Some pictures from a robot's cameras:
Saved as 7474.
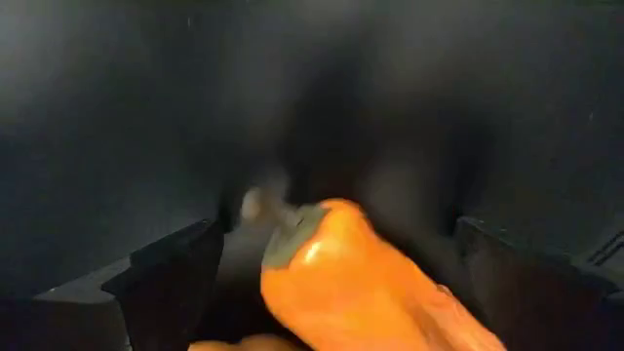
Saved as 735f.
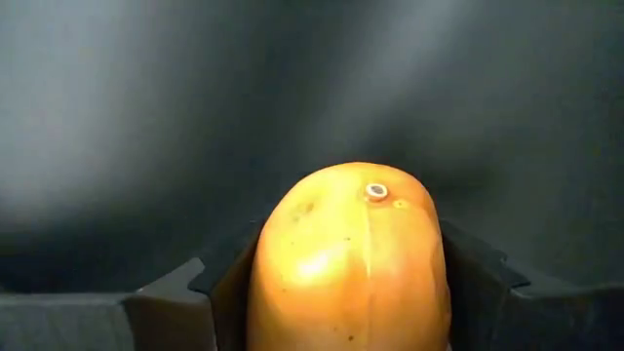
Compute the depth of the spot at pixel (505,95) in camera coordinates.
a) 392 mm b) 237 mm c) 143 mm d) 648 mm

c

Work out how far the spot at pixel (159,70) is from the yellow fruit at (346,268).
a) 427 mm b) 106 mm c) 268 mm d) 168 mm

d

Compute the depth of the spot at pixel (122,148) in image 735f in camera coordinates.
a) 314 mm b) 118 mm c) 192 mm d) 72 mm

c

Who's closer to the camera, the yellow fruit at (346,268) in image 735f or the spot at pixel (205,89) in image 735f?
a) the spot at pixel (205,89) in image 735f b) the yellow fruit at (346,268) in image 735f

b

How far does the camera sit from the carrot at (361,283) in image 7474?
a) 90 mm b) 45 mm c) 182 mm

a

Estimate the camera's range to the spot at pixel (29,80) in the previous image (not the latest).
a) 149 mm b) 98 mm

b

